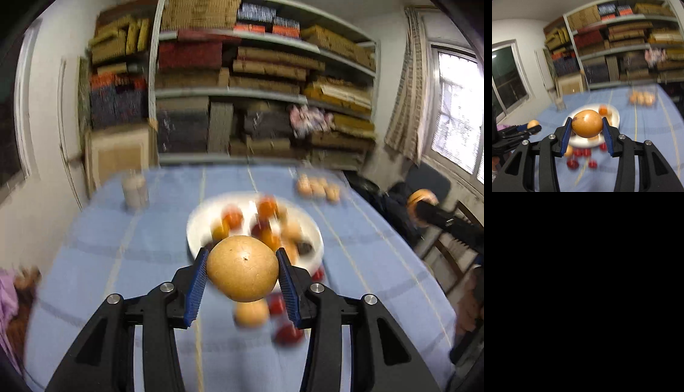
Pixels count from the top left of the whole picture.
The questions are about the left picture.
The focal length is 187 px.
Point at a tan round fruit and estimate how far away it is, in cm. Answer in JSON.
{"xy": [242, 269], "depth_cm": 9.7}
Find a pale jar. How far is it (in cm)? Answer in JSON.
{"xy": [135, 193], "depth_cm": 39.7}
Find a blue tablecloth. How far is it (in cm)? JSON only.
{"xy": [90, 256], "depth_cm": 26.7}
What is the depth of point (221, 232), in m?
0.330
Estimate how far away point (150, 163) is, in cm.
121.7
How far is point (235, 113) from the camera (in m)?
1.346
